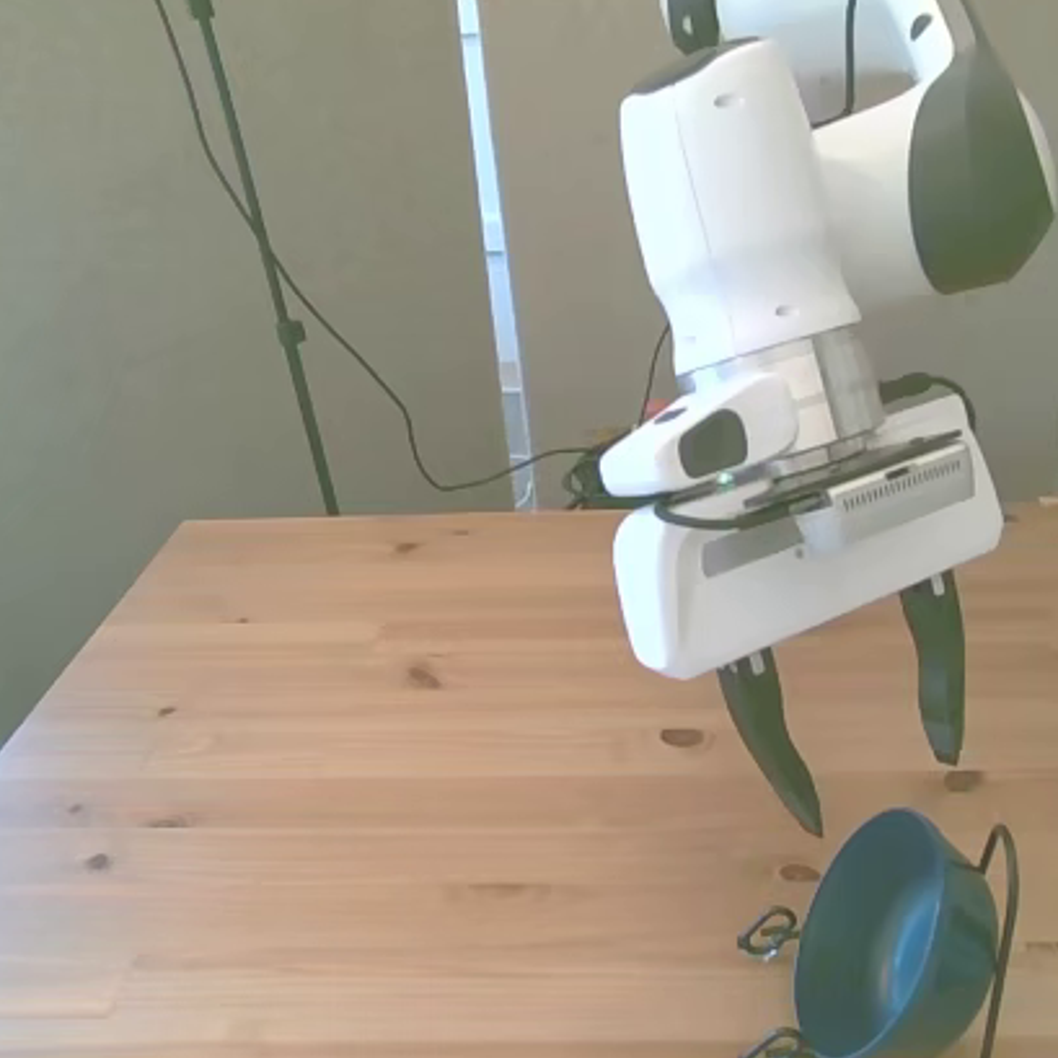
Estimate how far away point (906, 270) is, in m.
0.48
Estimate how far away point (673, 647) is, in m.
0.43
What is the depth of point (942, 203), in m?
0.46
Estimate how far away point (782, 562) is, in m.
0.46
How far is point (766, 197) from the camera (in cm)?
41.7
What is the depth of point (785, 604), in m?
0.46
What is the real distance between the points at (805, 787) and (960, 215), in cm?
26.8
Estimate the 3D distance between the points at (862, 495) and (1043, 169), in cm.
16.5
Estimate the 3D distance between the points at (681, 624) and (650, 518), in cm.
4.8
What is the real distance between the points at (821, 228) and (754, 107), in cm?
5.6
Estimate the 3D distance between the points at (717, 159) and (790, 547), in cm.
16.6
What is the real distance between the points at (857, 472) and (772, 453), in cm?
5.1
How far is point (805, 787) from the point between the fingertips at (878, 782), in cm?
5.1
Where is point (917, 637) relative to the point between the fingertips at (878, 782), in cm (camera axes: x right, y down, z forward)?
1.9, -7.1, 0.1
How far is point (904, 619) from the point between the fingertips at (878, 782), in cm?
8.2
